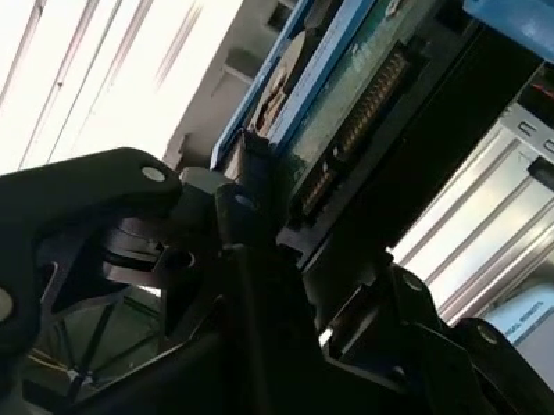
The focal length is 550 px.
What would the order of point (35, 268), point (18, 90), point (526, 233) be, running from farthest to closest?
point (526, 233), point (18, 90), point (35, 268)

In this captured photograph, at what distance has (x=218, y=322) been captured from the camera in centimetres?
8.9

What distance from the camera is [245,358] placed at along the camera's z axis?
7.6 centimetres

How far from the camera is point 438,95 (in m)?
0.113

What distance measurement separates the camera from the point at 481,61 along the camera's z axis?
10.9 cm

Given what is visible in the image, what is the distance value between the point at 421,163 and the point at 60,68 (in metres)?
0.473

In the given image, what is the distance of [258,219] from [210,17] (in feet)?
1.353

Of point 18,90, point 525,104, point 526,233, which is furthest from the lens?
point 526,233

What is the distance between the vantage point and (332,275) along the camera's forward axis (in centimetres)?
13.0

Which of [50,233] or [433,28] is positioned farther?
[433,28]

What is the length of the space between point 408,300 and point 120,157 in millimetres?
68

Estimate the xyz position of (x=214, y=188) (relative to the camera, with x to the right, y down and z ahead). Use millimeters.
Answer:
(-14, -4, 121)

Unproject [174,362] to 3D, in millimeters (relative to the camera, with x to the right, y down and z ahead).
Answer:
(-14, 22, 76)

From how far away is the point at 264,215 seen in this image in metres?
0.118

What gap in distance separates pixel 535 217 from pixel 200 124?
1.173ft

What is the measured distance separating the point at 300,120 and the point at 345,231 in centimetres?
4.3

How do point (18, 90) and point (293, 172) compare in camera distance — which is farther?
point (18, 90)

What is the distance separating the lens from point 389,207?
4.85 inches

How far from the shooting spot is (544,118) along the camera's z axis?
35.7 cm

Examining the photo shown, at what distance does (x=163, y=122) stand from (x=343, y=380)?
47.9cm

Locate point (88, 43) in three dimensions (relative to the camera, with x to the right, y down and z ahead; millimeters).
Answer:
(-172, -149, 500)

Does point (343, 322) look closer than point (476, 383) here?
No

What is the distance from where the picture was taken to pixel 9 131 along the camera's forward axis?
1.788 feet
